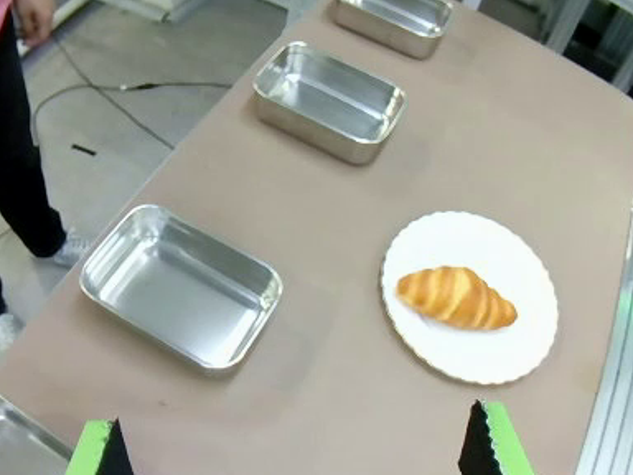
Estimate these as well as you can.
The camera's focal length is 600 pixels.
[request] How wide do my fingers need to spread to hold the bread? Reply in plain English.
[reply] Somewhere near 66 mm.
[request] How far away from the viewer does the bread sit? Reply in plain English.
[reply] I'd say 625 mm.
